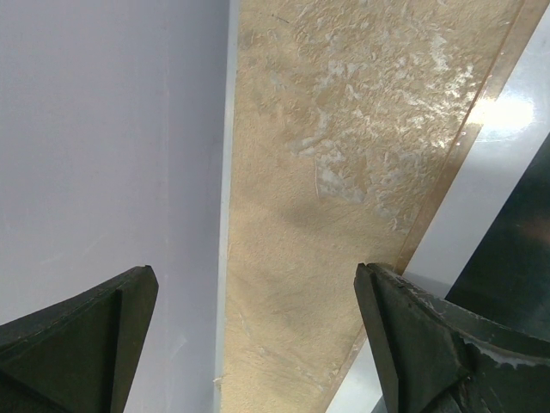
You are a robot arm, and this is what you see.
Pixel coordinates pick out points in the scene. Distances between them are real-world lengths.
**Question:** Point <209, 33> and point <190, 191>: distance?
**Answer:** I get 9.2 cm.

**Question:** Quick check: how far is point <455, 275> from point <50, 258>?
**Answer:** Approximately 17.9 cm.

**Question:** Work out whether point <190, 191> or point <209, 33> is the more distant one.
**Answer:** I'd go with point <190, 191>.

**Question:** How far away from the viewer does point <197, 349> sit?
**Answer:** Maybe 28.3 cm.

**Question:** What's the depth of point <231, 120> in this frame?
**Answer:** The camera is 18.5 cm from point <231, 120>.

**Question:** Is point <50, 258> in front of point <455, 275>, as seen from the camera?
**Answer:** nope

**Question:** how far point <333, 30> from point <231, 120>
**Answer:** roughly 6.7 cm

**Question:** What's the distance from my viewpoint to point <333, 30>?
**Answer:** Around 14.1 cm.

